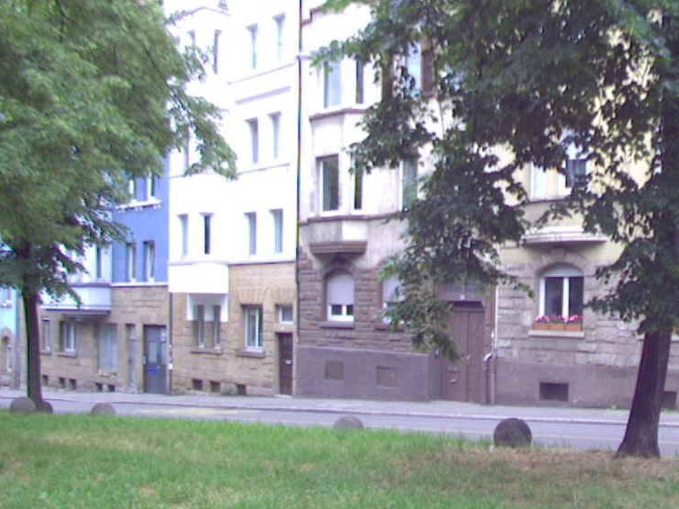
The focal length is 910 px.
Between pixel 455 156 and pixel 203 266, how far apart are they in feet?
86.6

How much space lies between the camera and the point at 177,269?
115 feet

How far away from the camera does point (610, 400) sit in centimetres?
2052

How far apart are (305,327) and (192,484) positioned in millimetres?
21721

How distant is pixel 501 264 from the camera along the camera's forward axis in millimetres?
9614

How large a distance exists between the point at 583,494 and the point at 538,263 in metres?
16.0

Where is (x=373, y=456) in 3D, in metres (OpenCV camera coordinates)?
(0.36, 2.12, 9.73)

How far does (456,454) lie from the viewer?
10128mm

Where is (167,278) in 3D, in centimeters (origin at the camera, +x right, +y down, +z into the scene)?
(-664, 101, 3787)

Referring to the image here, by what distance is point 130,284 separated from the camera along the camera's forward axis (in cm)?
4094

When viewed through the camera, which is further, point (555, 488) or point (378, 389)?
point (378, 389)

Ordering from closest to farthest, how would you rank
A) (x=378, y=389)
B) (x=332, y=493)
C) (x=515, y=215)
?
(x=332, y=493)
(x=515, y=215)
(x=378, y=389)

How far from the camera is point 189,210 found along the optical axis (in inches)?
1360

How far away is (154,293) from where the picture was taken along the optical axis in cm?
3858

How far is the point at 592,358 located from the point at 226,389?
16635 millimetres

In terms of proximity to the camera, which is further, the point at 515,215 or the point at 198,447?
the point at 198,447

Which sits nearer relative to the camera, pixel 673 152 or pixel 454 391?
pixel 673 152

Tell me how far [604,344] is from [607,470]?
13.4m

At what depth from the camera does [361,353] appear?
91.5ft

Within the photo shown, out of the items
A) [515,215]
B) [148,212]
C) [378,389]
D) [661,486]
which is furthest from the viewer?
[148,212]

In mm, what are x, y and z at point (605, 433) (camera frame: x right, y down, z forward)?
(4836, 3146, 15833)

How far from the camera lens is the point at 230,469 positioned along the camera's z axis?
30.4 ft

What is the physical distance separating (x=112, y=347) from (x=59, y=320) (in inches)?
185
